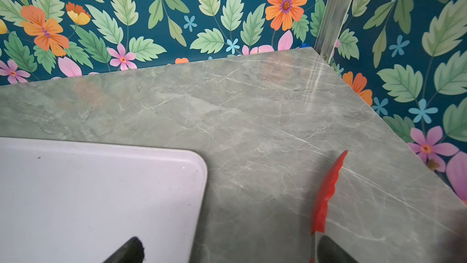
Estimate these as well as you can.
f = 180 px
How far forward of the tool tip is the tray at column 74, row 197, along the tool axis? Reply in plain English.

That'd be 9.1 cm.

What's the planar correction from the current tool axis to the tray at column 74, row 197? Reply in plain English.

Move 17.0 cm left and 5.0 cm down.

